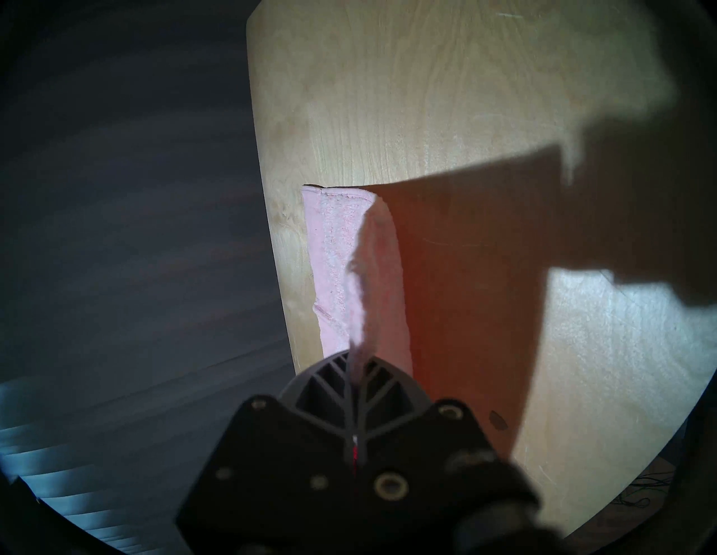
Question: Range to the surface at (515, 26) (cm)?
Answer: 10.7

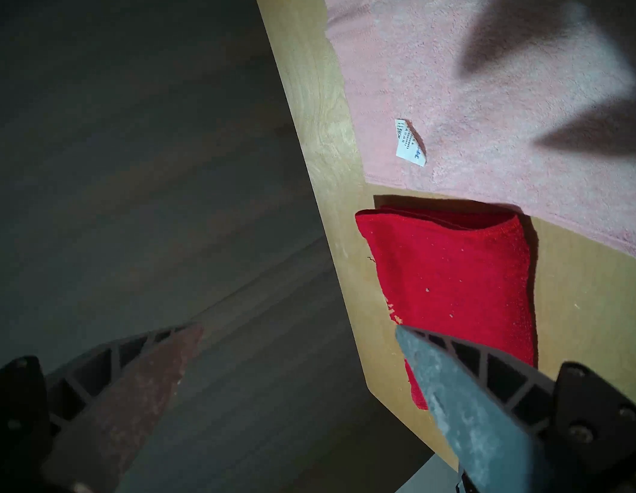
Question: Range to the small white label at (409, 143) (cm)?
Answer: 23.9

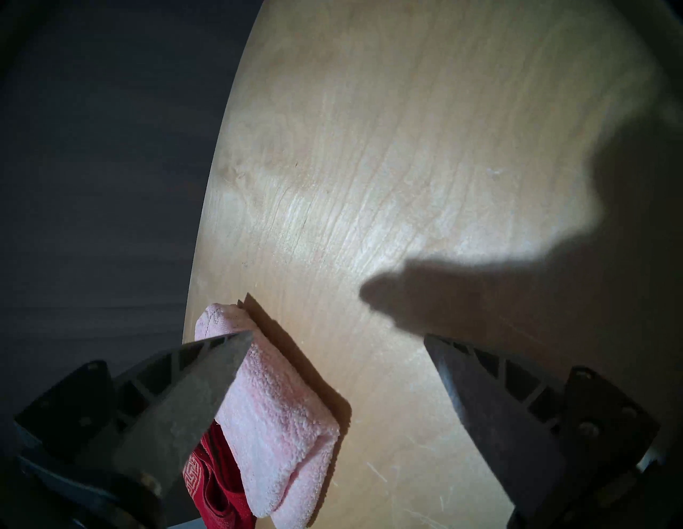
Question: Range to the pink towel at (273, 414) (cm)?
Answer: 17.1

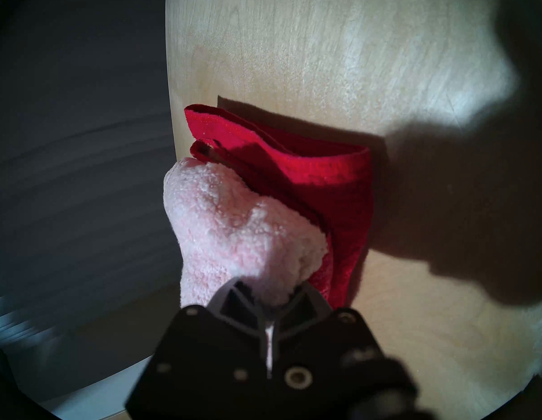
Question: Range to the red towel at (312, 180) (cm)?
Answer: 10.2

